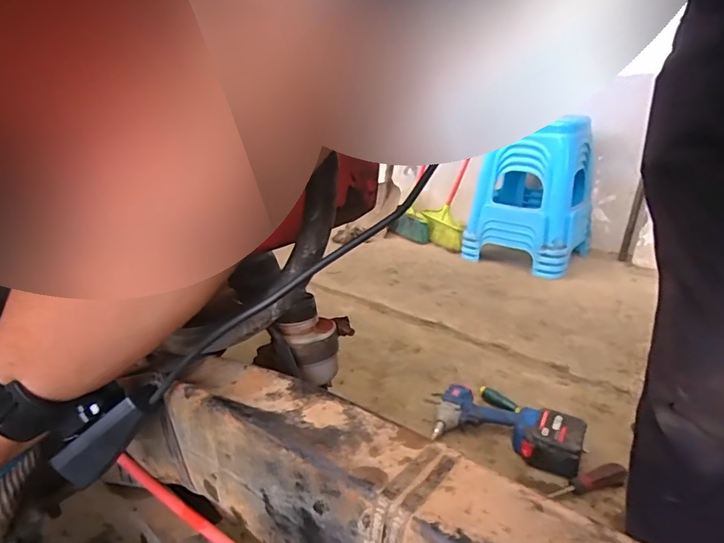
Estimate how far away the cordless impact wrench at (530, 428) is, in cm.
106.8
